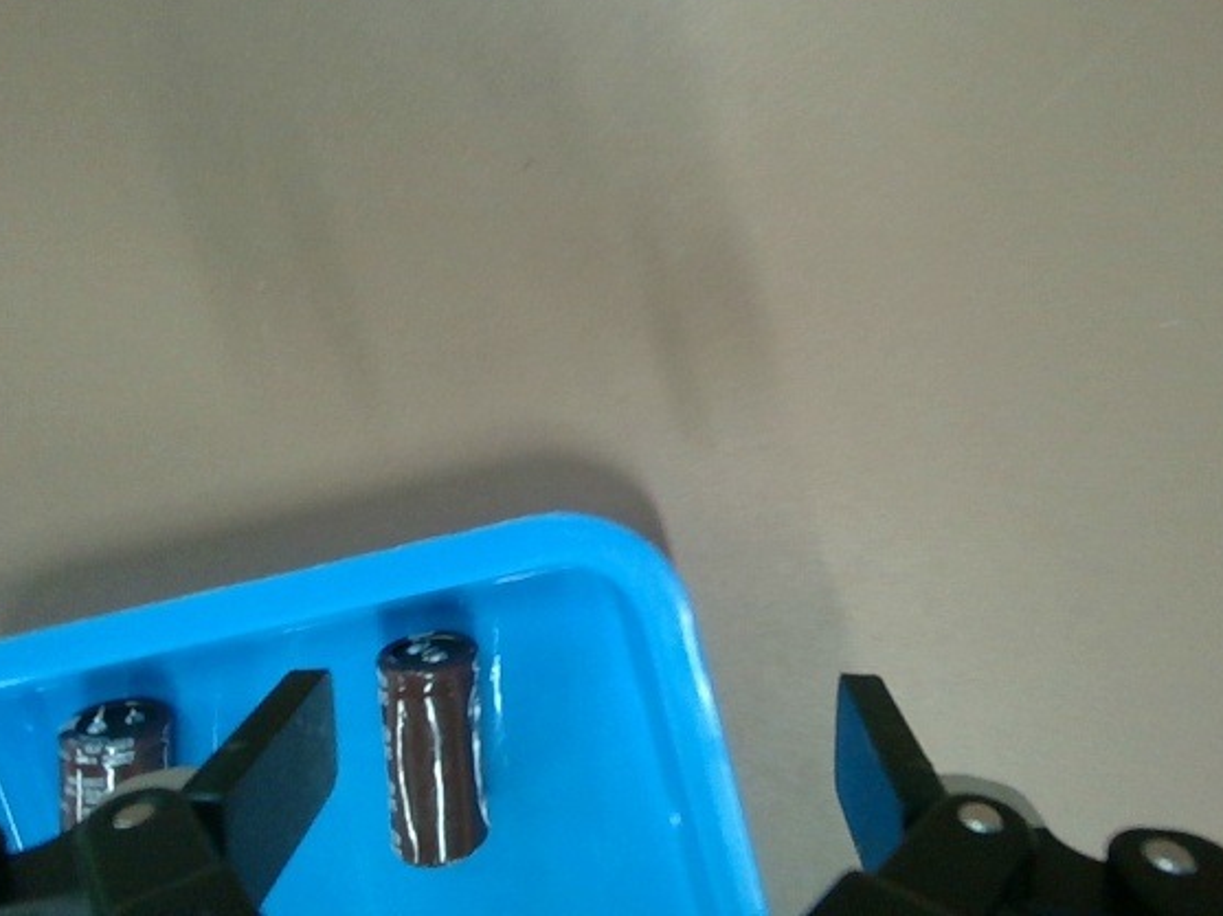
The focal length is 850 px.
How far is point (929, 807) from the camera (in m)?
0.11
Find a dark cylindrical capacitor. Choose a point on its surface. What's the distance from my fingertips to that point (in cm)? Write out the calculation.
Where the fingertips would meet: at (585, 720), depth ≈ 16.4 cm
Dark cylindrical capacitor: at (429, 668), depth ≈ 23.4 cm
Forward = object depth - fingertip depth = 23.4 - 16.4 = 7.0 cm
Right of the fingertips ≈ -4.8 cm
Down from the fingertips ≈ 1.2 cm
Distance = √(forward² + right² + down²) = √(7.0² + (-4.8)² + 1.2²) = 8.6 cm
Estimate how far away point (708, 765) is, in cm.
23.1
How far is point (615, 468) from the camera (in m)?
0.26
